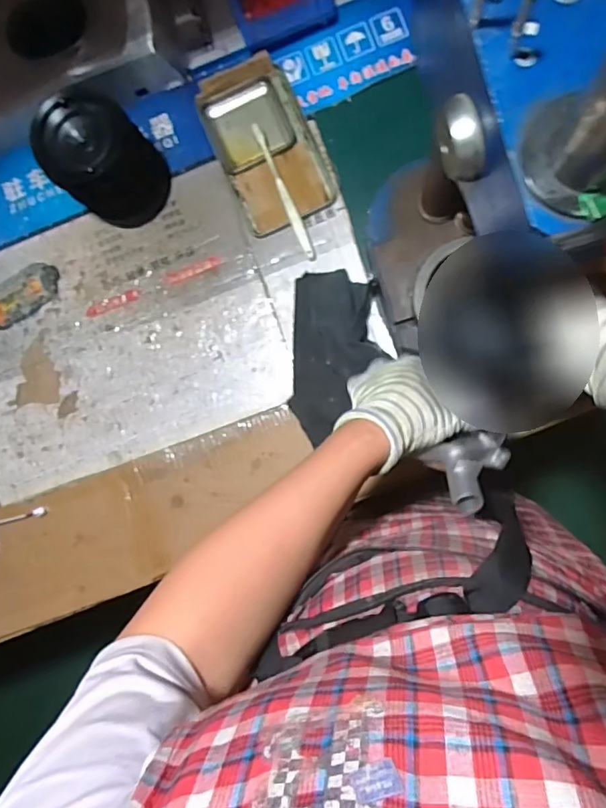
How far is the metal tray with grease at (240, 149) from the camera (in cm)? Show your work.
Opposite edges: (232, 67), (304, 218)
Actual span ≈ 20.6 cm
Span in the image = √((304 - 232)² + (218 - 67)²) = 167 px
Focal length ≈ 530 px
Distance = focal length · actual span / span in the image = 530 · 20.6 / 167 = 65.4 cm
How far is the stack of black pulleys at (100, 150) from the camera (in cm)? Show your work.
Opposite edges: (47, 100), (152, 220)
Actual span ≈ 18.4 cm
Span in the image = √((152 - 47)² + (220 - 100)²) = 159 px
Distance = focal length · actual span / span in the image = 530 · 18.4 / 159 = 61.3 cm
